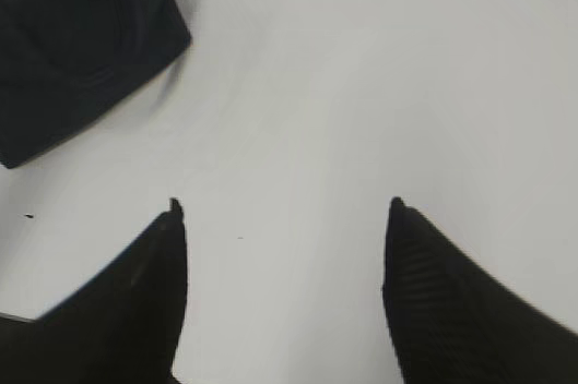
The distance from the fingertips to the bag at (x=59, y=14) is 39 cm.
